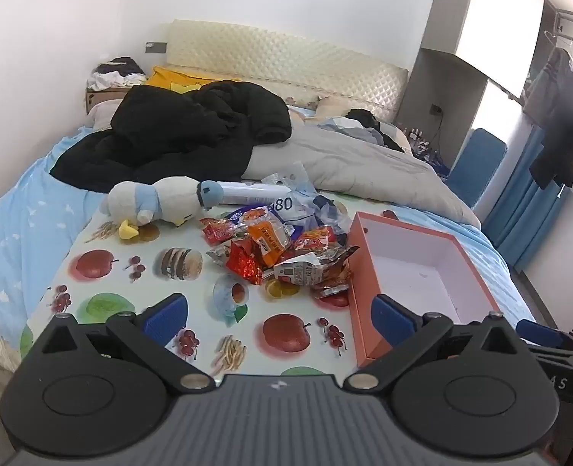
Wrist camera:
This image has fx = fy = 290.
Out of pixel 449,331 and pixel 254,200, which is closer in?
Pixel 449,331 is closer.
Distance of pixel 453,69 from the lens? Give it in centimetres. No need to be exact.
It's about 167 cm away.
between pixel 398,266 and pixel 67,310 which is further from camera
Pixel 398,266 is the farther one.
